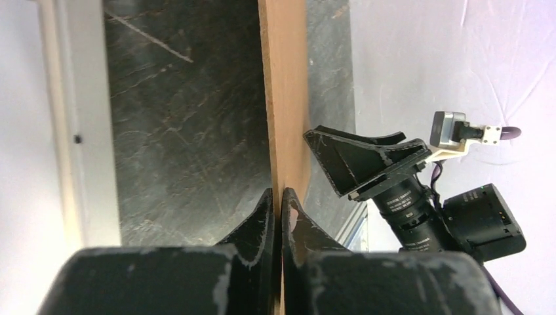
nearer the camera? the point at <254, 235> or the point at <336, 95>

point at <254, 235>

Which sits closer to the camera, the point at <281, 214> or the point at <103, 186>, in this frame?

point at <281, 214>

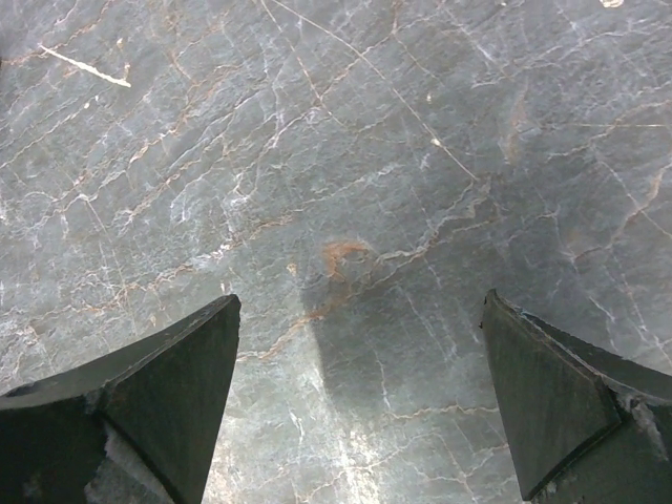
nearer the camera? the point at <550, 167> or the point at <106, 110>

point at <550, 167>

Which sits closer to the camera, the point at <660, 340> or the point at <519, 42>, in this frame?

point at <660, 340>

